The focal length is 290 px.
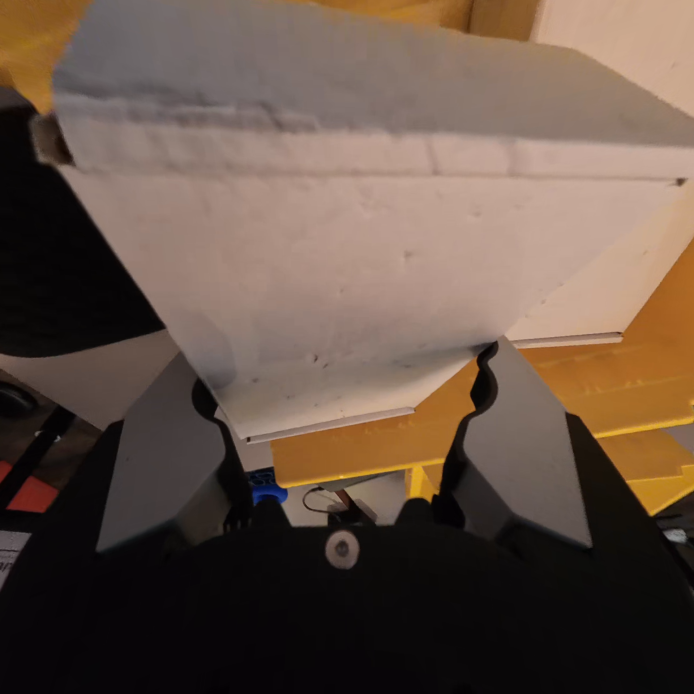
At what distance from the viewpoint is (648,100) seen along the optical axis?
0.192ft

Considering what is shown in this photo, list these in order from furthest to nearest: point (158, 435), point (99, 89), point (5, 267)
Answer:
point (5, 267), point (158, 435), point (99, 89)

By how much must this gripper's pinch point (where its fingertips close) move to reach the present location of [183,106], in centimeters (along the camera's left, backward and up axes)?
(1.7, 12.0, 1.5)

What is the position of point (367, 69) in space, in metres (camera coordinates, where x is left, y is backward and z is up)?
(-0.003, -0.045, 0.043)

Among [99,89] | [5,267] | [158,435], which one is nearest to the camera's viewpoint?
[99,89]

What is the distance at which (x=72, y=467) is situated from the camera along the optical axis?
5.511ft

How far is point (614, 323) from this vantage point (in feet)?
0.57

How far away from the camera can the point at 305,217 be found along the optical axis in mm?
48

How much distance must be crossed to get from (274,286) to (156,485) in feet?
0.17

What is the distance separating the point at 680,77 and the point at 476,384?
0.13m

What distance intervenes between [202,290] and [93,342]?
21.4 cm

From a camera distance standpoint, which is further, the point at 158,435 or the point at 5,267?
the point at 5,267

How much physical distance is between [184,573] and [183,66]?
73 millimetres

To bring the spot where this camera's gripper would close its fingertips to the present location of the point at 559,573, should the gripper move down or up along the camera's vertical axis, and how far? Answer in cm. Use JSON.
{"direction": "down", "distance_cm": 5.2}

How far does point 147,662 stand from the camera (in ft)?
0.13

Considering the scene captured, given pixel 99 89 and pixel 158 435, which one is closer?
pixel 99 89

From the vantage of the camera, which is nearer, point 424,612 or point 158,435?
point 424,612

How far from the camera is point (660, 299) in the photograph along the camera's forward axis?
0.19 m

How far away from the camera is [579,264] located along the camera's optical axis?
0.08 metres

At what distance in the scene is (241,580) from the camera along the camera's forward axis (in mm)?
47

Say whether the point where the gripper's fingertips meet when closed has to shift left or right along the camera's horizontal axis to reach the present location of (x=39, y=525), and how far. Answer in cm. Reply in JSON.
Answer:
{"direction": "left", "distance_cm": 5.9}

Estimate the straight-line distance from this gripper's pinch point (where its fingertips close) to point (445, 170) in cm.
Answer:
11.0

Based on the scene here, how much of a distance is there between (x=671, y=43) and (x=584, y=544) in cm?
15.2

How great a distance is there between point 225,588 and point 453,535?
0.127 ft

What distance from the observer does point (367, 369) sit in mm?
110

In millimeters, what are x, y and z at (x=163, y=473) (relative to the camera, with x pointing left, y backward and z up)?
(42, -67, -29)

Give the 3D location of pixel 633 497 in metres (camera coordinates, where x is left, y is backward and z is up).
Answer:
(-0.061, -0.062, -0.032)
